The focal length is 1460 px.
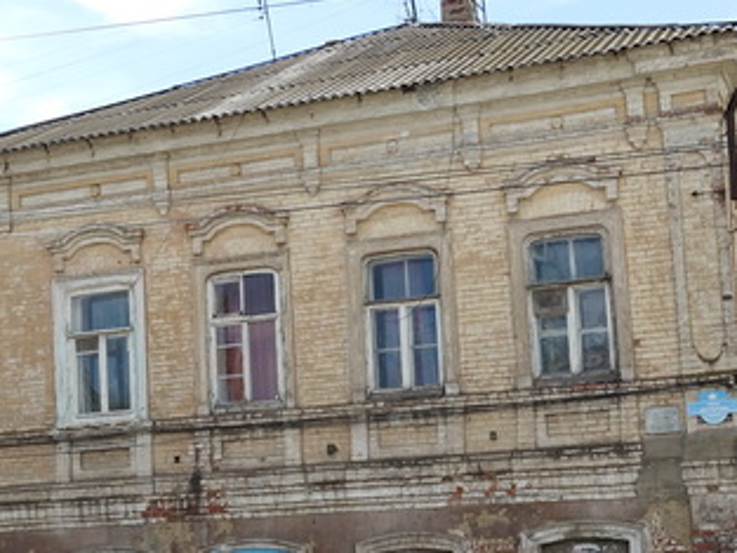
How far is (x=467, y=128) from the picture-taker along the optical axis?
15809 mm

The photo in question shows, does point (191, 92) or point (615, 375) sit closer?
point (615, 375)

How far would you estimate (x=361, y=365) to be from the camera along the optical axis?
51.9 ft

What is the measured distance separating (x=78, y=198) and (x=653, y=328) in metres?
6.88

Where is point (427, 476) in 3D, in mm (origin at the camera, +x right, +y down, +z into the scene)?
(620, 2110, 15416)

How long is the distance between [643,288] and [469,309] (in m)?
1.82

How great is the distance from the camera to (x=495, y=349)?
1546 cm

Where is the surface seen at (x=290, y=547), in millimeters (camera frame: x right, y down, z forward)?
(-844, 2948, 15819)

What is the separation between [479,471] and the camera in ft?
50.0

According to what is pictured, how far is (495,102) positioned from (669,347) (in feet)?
10.4

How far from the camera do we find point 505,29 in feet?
60.1

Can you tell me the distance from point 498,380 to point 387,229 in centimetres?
206

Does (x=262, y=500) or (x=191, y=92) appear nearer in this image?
(x=262, y=500)

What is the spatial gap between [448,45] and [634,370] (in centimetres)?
528

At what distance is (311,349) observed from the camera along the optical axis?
16.1m

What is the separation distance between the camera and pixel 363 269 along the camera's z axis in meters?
16.0

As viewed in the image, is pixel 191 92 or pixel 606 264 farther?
pixel 191 92

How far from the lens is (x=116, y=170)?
17172 mm

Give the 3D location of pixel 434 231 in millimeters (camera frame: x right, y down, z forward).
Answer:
(707, -481, 15835)

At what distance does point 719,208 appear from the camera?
1487cm

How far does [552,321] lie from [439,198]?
5.85ft
